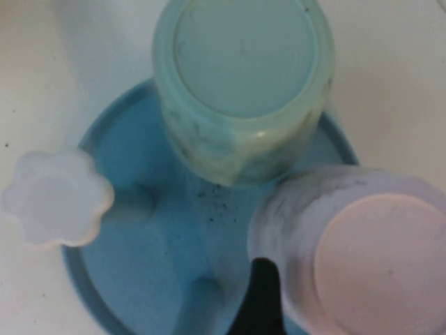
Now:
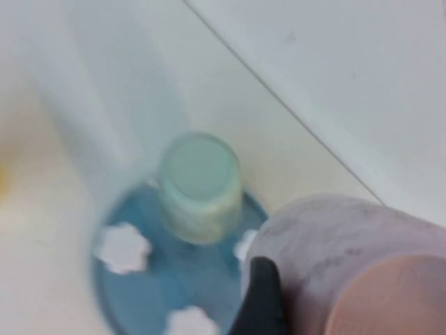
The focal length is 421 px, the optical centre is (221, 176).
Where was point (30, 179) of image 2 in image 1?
[11, 51]
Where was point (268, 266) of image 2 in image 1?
on the gripper
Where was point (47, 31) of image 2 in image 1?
out of view
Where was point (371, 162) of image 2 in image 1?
out of view
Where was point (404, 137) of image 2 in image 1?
out of view
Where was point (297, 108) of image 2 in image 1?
out of view
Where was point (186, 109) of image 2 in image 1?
out of view
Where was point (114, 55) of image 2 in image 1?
out of view
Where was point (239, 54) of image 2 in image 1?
out of view
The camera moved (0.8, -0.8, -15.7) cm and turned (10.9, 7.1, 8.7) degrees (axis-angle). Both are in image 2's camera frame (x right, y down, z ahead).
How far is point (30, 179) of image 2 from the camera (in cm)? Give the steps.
In image 1: (11, 51)
Lens distortion: small
Corrected for the turn = (11, 51) rotated by (-10.9, -7.1, -8.7) degrees = (-62, 166)
Disparity in x = -62 - 30 = -92 px
Pixels from centre = -62 - 221 = -283 px
Depth = (focal length * move right - pixels from centre * move ahead) / disparity = (421 * 0.8 - (-283) * (-15.7)) / (-92) = (336.8 - 4443.1) / (-92) = -4106.3 / (-92) = 44.6 cm
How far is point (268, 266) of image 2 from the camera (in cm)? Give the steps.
In image 1: it moves with the camera, so can't triangulate
Depth ≈ 10.8 cm
